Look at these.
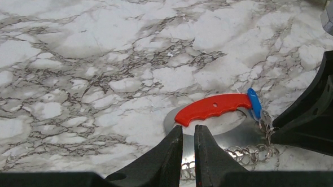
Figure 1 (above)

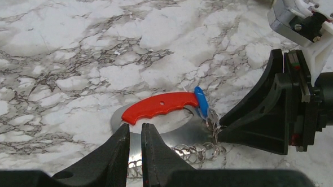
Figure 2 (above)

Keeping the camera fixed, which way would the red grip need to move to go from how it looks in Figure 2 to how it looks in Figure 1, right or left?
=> right
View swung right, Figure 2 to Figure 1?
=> no
